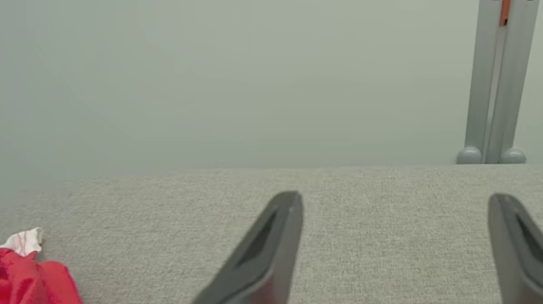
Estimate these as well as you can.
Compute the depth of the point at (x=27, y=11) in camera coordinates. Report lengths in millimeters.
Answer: 711
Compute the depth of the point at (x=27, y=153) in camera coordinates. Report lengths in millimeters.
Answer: 819
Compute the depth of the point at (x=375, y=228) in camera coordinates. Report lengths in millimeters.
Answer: 317
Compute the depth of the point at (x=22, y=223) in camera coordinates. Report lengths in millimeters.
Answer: 397
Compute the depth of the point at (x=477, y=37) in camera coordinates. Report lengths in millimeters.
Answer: 611
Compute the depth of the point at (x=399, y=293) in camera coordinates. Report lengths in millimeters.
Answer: 257
